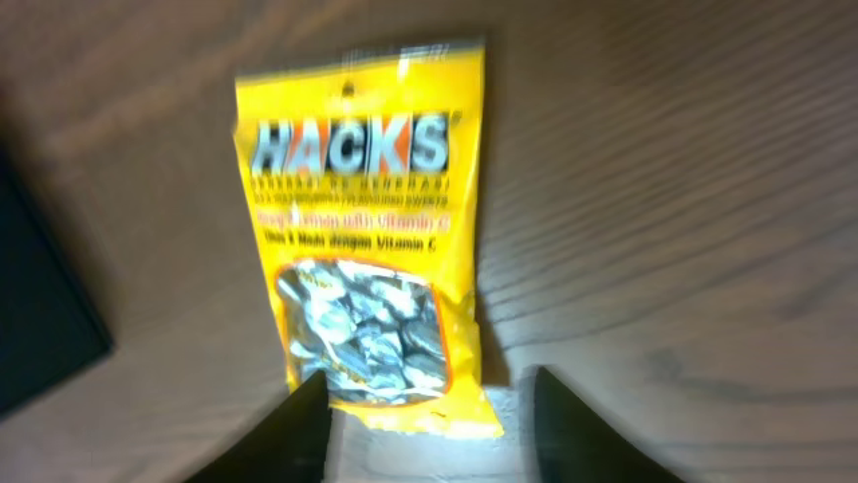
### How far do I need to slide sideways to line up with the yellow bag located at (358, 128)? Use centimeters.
Left by 2.7 cm

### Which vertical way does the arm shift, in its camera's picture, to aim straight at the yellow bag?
Up

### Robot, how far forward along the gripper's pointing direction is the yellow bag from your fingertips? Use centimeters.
10.3 cm

